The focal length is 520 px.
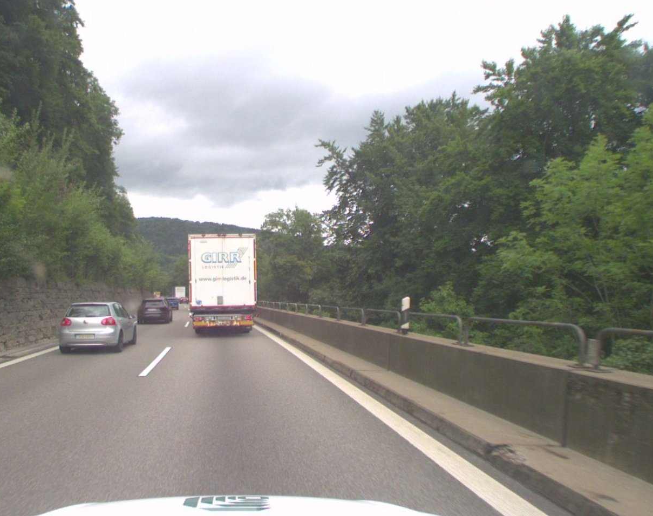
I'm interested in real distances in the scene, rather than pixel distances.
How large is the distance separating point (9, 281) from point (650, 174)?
19358mm

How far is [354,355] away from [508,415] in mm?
6481

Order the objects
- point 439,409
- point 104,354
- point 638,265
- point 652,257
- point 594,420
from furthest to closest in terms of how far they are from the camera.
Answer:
point 638,265
point 652,257
point 104,354
point 439,409
point 594,420

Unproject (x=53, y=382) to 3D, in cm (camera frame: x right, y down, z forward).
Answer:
(-500, 223, 865)

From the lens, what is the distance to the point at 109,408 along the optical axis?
22.1ft

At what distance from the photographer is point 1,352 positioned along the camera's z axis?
42.3 ft

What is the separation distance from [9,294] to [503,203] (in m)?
19.9

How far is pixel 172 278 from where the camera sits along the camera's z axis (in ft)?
60.3

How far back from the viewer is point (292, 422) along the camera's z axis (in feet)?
20.6

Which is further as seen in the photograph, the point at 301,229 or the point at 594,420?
the point at 301,229

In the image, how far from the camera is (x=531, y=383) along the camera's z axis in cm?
580

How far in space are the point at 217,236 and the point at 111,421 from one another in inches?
526

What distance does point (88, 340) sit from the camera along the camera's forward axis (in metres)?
12.4

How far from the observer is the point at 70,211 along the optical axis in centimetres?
1856

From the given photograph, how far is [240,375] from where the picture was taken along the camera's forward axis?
10058 millimetres

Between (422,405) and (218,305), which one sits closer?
(422,405)

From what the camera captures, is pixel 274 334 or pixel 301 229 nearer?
pixel 274 334

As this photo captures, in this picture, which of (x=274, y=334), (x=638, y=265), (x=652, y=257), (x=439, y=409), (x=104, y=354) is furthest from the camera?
(x=274, y=334)

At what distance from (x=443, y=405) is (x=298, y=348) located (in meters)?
8.64

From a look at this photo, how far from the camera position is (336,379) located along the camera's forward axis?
31.7 ft

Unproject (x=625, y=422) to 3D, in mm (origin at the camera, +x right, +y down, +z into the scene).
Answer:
(2264, 1297, 4608)

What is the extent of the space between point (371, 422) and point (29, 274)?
49.8 feet

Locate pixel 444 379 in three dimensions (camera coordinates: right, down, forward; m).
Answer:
(1.57, 1.70, 7.76)
